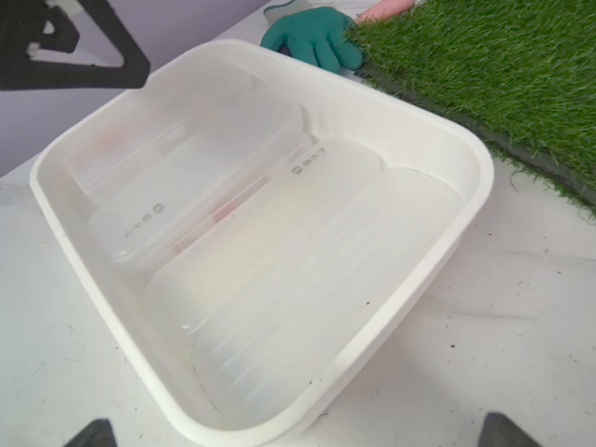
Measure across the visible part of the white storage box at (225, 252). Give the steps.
Real span ~ 25.5 cm
Edge pixels: (110, 329), (432, 115)
Span in the image = sqrt((432 - 110)**2 + (329 - 115)**2) = 387 px
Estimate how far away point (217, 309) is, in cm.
27.7
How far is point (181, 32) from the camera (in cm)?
61.3
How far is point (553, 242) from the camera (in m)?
0.28
